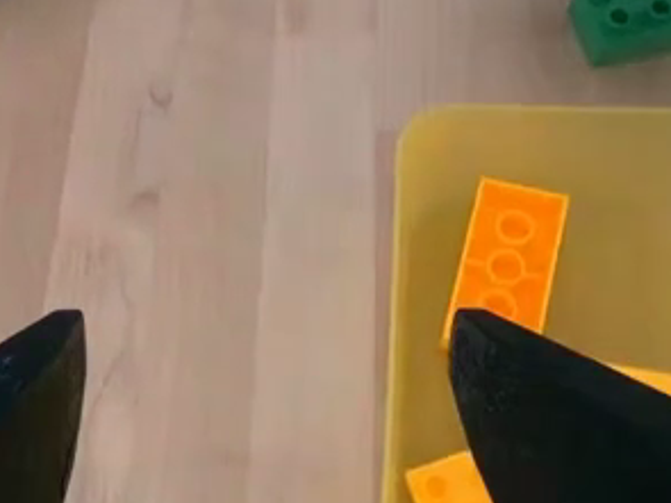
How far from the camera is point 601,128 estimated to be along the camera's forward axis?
259 mm

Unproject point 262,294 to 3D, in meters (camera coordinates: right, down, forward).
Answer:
(-0.031, 0.017, 0.300)

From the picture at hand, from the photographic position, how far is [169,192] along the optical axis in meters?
0.316

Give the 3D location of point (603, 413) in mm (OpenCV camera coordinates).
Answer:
(26, 16, 79)

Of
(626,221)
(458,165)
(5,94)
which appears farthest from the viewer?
(5,94)

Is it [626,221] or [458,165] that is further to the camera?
[626,221]

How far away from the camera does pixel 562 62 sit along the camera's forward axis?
0.330 metres

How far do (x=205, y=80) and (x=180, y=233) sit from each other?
7.5 centimetres

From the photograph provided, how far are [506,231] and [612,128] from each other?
4.9 cm

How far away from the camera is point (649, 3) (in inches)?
12.54

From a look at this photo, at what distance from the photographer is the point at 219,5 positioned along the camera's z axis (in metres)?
0.346

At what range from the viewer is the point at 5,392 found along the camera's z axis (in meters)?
0.073

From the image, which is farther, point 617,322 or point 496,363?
point 617,322

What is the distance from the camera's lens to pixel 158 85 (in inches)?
13.11

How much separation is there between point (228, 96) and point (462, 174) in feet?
0.367

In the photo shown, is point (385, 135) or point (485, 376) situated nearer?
point (485, 376)

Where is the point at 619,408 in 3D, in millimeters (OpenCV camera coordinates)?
(28, 16, 80)

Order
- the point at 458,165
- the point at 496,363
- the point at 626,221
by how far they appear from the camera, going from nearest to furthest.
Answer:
the point at 496,363 → the point at 458,165 → the point at 626,221

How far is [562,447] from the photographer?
85mm

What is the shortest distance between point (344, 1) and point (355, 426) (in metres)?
0.191

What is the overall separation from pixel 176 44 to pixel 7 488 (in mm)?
298

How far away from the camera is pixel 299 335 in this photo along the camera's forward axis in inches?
11.59

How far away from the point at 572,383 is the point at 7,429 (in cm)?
6.1
